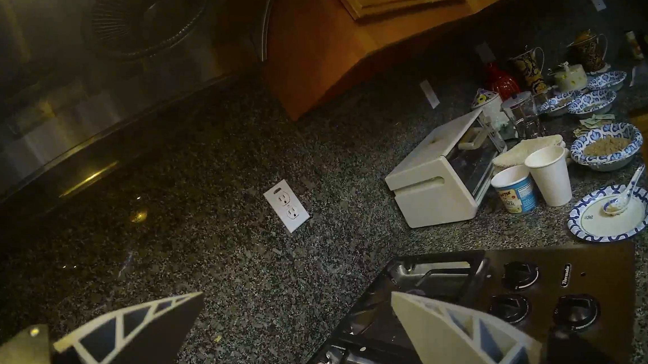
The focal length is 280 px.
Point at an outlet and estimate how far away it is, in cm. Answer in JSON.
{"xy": [280, 196], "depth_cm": 64.7}
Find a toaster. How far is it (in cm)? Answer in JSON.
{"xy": [439, 184], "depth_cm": 68.1}
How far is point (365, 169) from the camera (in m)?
0.792
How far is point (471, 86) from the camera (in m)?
1.236
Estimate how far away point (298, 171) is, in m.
0.681
